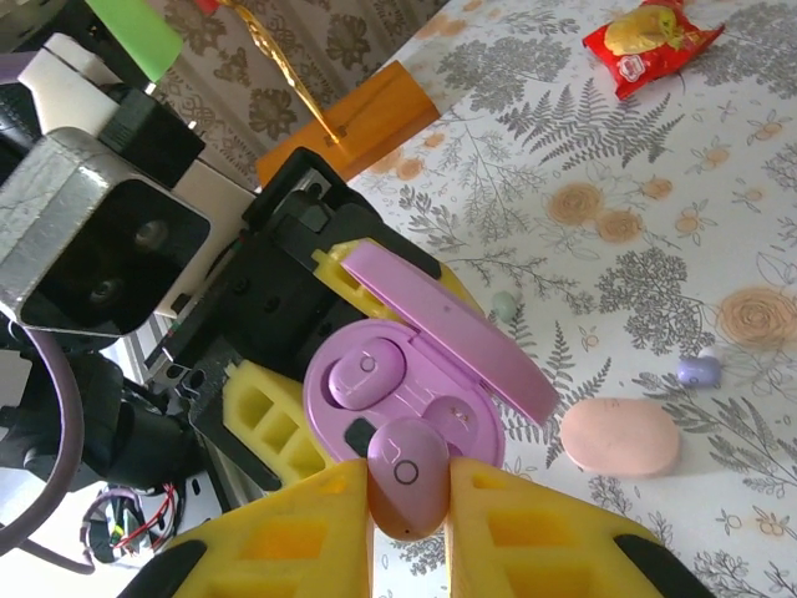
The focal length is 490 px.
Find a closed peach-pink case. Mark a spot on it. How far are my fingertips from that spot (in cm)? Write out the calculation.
Where the fingertips would meet: at (408, 483), depth ≈ 9.3 cm
Closed peach-pink case: at (619, 436), depth ≈ 25.5 cm
Forward = object depth - fingertip depth = 25.5 - 9.3 = 16.2 cm
Right of the fingertips ≈ 11.4 cm
Down from the fingertips ≈ 3.7 cm
Straight-line distance = √(forward² + right² + down²) = √(16.2² + 11.4² + 3.7²) = 20.2 cm
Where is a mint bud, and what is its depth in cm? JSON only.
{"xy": [502, 303], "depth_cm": 34.6}
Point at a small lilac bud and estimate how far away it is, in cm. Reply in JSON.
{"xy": [700, 369], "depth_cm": 26.5}
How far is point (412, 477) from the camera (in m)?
0.084
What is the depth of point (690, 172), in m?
0.341
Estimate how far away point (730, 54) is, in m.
0.376
